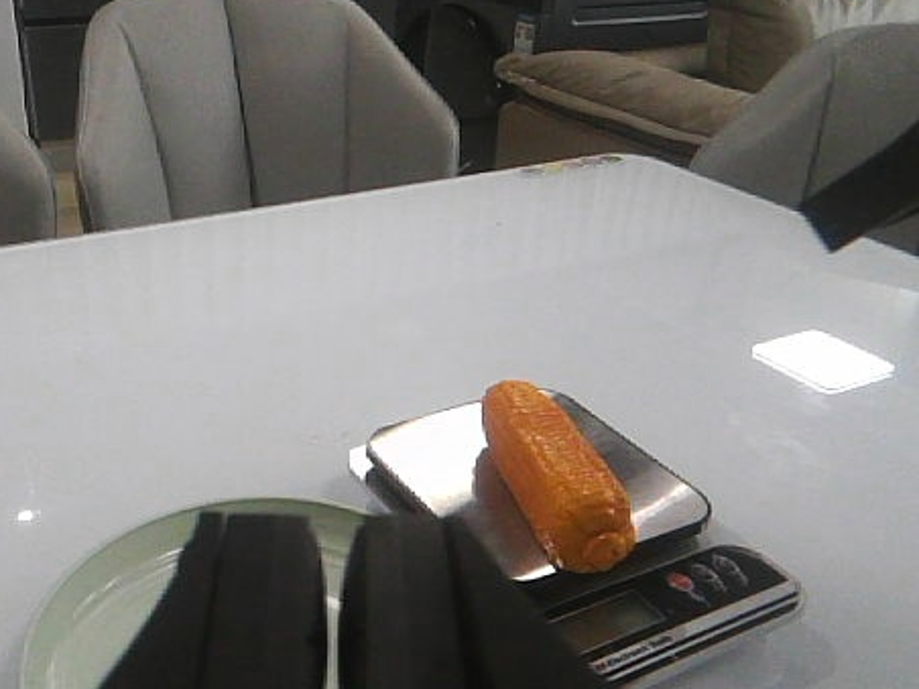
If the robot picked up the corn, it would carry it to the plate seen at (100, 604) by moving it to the left in the frame.
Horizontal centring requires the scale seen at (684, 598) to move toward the left.
